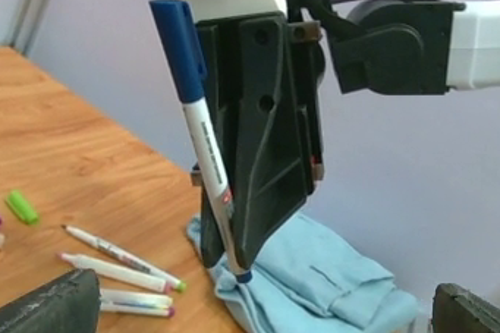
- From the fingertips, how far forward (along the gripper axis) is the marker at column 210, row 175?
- roughly 9.5 centimeters
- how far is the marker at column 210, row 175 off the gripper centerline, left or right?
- left by 2.6 centimeters
